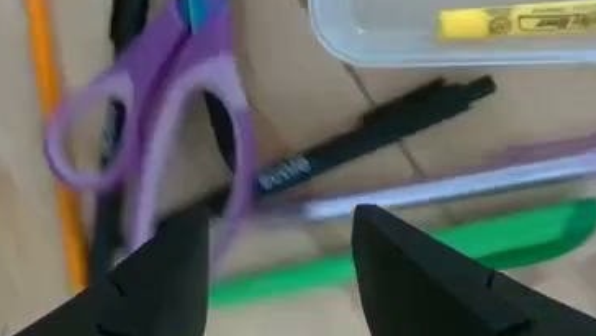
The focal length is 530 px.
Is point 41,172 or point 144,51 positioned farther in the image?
point 41,172

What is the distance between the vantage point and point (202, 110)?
199 millimetres

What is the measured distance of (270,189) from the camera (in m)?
0.191

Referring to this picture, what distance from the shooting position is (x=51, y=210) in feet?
0.697

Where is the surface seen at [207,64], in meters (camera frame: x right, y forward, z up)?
(-0.031, 0.175, 0.034)

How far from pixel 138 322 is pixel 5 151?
18.4cm

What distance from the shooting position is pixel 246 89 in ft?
0.641

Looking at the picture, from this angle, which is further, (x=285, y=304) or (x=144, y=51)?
(x=285, y=304)

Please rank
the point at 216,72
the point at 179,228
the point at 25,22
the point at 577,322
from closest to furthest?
the point at 577,322
the point at 179,228
the point at 216,72
the point at 25,22

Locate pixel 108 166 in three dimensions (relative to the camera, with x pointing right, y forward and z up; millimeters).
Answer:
(-71, 193, 1)

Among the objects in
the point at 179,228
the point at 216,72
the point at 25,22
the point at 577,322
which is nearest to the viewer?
the point at 577,322

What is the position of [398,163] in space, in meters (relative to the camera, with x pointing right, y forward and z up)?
(0.035, 0.195, 0.002)

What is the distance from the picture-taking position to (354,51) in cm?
18.8

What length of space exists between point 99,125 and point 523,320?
0.578 ft

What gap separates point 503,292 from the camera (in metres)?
0.075

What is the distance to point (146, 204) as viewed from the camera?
0.185 metres

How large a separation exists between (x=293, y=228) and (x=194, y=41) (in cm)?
7.9

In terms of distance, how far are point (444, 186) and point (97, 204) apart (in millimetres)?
129

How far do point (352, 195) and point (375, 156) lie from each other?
0.054 ft

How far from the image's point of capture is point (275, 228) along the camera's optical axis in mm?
205

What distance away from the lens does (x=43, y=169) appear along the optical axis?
0.209 m

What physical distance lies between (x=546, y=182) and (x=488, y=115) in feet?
0.097

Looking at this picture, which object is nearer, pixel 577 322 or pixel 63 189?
pixel 577 322
